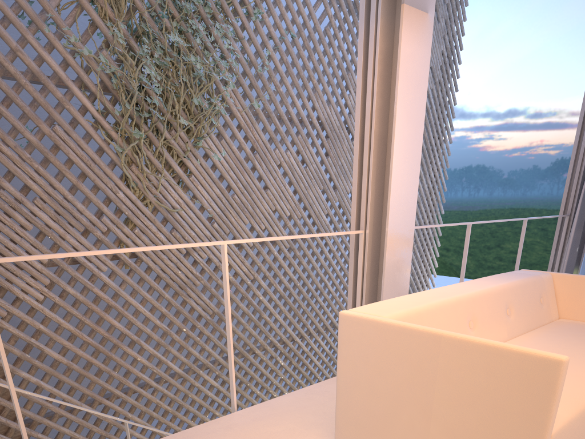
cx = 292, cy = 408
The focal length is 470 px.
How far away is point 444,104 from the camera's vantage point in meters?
4.71

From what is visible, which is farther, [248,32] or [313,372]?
[313,372]

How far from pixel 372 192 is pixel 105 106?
1.55 m

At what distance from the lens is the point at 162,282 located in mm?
4232

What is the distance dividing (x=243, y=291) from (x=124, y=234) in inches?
35.6

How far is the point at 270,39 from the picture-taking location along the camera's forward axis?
9.48 ft

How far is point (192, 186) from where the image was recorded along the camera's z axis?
270cm

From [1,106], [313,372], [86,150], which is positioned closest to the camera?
[1,106]

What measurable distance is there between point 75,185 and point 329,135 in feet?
6.61

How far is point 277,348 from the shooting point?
373cm

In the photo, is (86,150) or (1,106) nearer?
(1,106)

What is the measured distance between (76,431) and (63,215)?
1129 millimetres

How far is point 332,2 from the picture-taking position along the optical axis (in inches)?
124

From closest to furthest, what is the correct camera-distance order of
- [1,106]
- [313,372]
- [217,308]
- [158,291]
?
[1,106], [158,291], [217,308], [313,372]

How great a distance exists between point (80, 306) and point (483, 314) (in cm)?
342

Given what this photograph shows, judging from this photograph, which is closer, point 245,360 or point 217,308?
point 217,308

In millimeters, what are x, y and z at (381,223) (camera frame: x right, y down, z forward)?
(305, -630, 1603)

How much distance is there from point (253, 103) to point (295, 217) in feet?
2.57

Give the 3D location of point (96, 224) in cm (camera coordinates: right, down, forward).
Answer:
(-98, -92, 236)

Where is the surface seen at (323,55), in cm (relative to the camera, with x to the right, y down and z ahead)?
(22, -246, 328)

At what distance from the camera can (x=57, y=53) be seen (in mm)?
3218

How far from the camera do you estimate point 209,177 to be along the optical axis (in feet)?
9.19

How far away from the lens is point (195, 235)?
2.80 m
